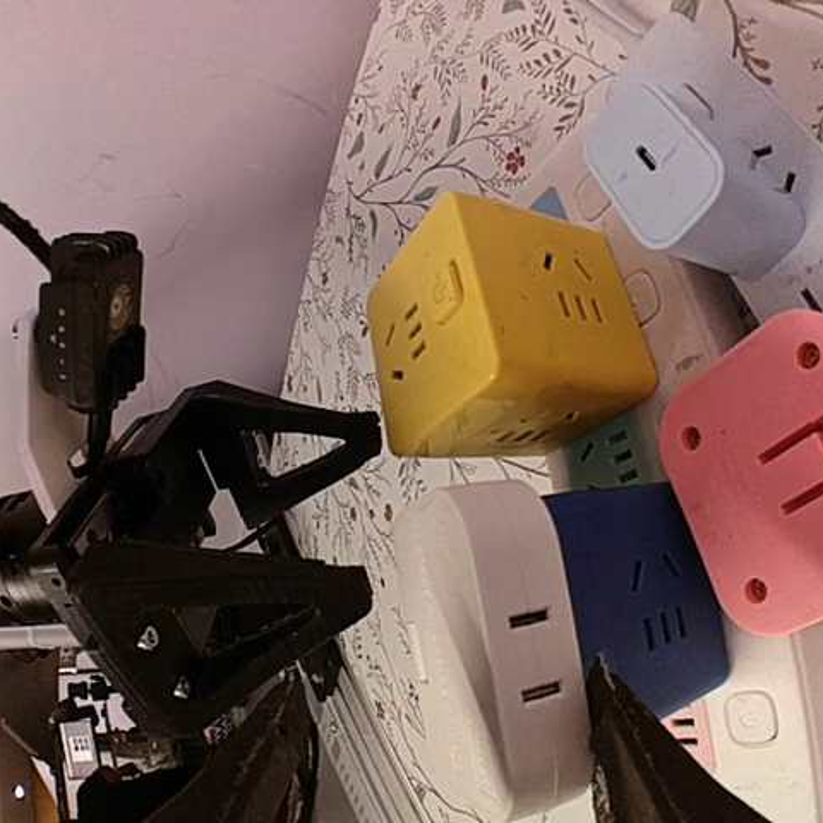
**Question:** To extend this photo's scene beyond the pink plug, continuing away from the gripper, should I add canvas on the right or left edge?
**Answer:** Right

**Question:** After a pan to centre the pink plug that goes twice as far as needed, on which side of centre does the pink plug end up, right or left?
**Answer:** Left

